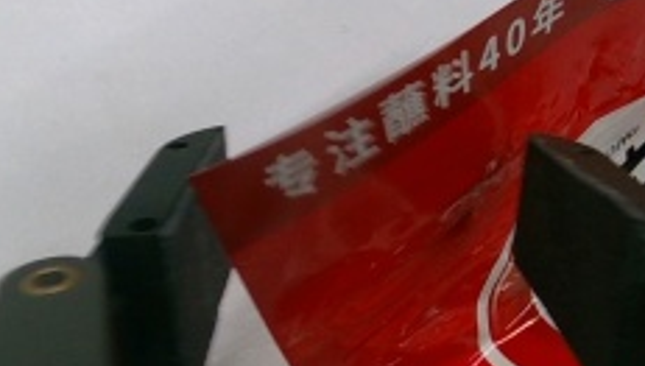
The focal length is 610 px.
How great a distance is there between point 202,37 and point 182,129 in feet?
0.111

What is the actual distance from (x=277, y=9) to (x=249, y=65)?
2.4 cm

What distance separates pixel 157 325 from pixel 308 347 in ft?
0.137

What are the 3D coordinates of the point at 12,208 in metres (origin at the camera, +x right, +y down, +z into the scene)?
(-0.071, 0.006, 0.139)

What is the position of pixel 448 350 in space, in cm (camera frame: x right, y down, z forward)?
(2.4, 3.2, 11.6)

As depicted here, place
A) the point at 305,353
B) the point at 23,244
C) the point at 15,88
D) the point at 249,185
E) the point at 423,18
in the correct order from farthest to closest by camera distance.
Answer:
the point at 423,18
the point at 15,88
the point at 23,244
the point at 305,353
the point at 249,185

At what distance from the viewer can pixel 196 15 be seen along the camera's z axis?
17.8cm

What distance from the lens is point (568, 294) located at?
88 millimetres

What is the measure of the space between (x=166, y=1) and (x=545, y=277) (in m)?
0.137

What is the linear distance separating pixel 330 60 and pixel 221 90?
3.2 cm

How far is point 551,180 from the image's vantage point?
9.2 centimetres

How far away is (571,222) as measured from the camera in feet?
0.285

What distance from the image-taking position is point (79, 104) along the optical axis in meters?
0.157

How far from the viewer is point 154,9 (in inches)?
7.03

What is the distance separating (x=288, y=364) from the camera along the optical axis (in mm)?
114

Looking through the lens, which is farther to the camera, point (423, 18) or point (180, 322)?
point (423, 18)

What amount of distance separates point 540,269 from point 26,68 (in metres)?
0.139

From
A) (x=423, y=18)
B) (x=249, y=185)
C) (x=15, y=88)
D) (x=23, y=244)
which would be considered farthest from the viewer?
(x=423, y=18)

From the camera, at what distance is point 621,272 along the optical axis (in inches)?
2.97

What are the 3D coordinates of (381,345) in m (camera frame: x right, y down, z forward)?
(0.011, 0.030, 0.111)

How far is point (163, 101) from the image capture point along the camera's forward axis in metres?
0.159

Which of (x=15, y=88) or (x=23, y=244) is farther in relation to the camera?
(x=15, y=88)
